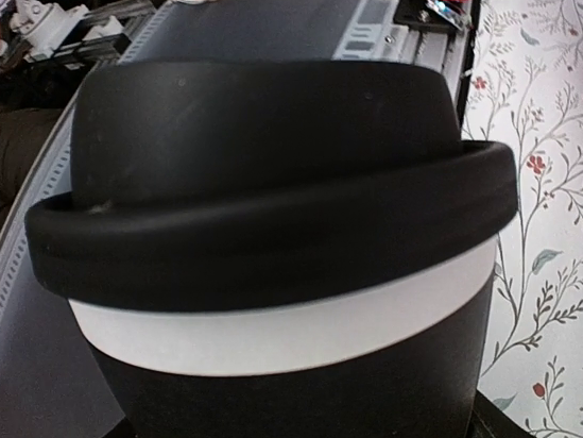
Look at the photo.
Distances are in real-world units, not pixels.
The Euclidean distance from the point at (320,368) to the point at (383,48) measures 14 in.
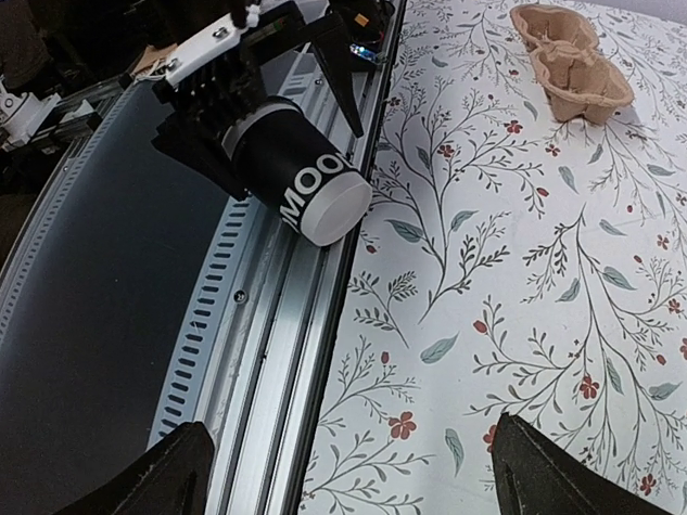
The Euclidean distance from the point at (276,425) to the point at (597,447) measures 9 in.
